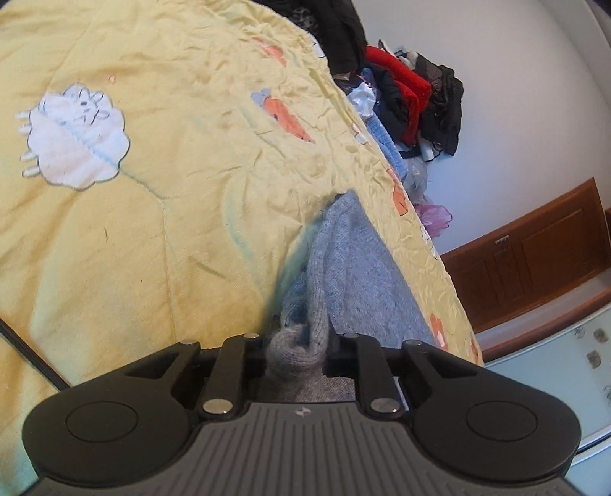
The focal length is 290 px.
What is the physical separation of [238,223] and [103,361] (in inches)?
4.36

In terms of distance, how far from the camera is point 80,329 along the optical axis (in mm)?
78

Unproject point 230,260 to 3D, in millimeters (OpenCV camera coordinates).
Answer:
(-39, 4, 153)

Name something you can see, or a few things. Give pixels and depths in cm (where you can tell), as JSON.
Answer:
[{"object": "sweater", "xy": [359, 282]}, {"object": "bedspread", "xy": [153, 214], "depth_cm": 12.4}]

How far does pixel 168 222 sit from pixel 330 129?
1.128ft

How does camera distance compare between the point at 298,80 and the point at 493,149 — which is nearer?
the point at 298,80

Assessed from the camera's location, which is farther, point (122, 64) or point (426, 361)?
point (122, 64)

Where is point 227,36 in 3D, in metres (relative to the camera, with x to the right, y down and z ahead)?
(-0.093, -0.271, 0.271)

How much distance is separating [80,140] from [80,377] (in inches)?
4.22

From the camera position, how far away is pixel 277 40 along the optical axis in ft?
1.38

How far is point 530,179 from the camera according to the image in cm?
181.3

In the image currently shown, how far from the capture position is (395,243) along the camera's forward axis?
45.0cm

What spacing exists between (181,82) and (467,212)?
2530 millimetres

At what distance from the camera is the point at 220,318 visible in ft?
0.43

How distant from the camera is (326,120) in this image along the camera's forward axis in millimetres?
411

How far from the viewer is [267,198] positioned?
0.20 metres

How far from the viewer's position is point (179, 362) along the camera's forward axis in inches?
3.06

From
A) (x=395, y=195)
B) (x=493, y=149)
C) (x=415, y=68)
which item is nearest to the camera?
(x=395, y=195)
